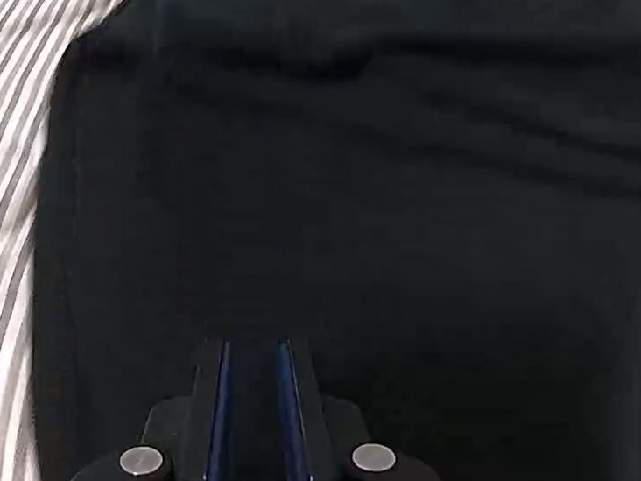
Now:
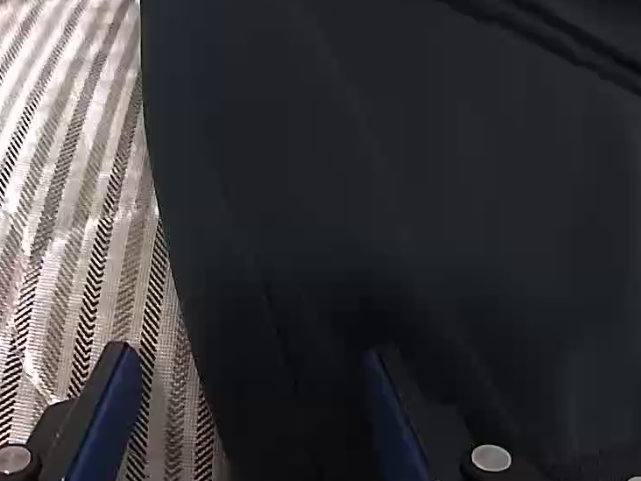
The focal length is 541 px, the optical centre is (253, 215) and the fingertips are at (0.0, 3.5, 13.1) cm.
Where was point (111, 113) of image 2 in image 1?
[7, 417]
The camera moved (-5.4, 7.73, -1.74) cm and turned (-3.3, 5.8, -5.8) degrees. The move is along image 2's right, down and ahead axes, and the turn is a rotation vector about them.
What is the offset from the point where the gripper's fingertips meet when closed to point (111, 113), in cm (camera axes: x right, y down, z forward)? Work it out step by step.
Match in image 1: (7, 417)
Lens distortion: too large to triangulate
Depth by eye ≈ 16.3 cm
Right of the camera ≈ -4.4 cm
Down from the camera ≈ -3.2 cm
From the fingertips = (right, down, depth) - fingertips = (-4.4, -3.2, 16.3) - (0.0, 3.5, 13.1) = (-4.4, -6.7, 3.2) cm
If I closed now, would that point be between the fingertips? no
